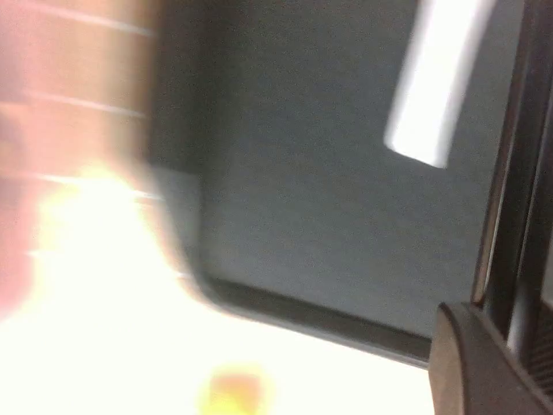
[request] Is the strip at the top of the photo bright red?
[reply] No, it's white.
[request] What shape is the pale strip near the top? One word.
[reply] Rectangular
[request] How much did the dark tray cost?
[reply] Can't tell from the photo.
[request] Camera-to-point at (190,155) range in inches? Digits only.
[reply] 11
